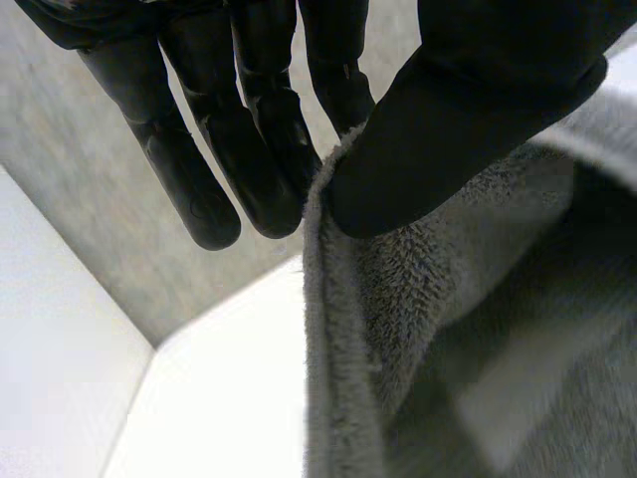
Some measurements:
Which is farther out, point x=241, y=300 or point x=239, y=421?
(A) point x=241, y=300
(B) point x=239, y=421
A
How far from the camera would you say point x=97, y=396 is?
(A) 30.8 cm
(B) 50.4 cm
B
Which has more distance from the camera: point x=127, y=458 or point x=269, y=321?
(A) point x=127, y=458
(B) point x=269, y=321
B
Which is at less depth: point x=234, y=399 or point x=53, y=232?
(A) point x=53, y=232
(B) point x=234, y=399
B
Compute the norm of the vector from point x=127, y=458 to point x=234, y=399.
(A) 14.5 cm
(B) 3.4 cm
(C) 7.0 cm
A
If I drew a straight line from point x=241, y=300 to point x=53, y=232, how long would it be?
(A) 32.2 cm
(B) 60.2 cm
A
